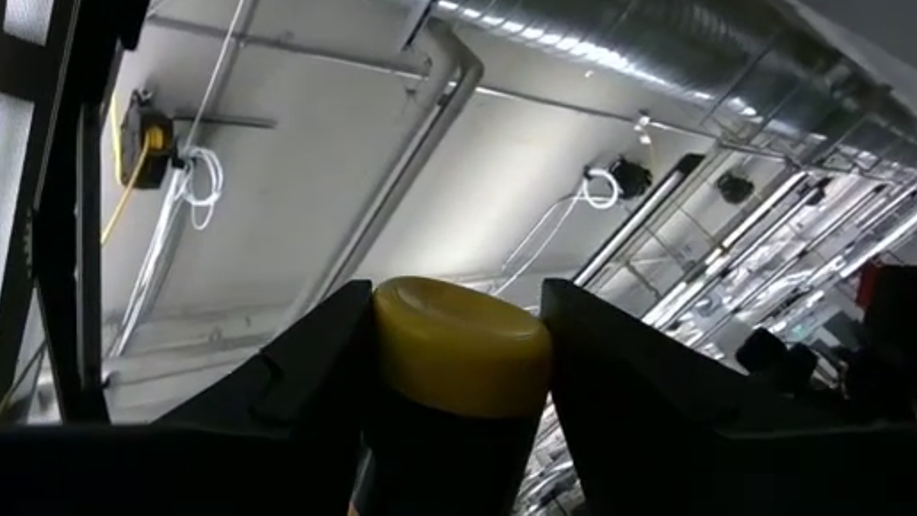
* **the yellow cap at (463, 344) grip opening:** 28 millimetres.
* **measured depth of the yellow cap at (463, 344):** 88 millimetres.
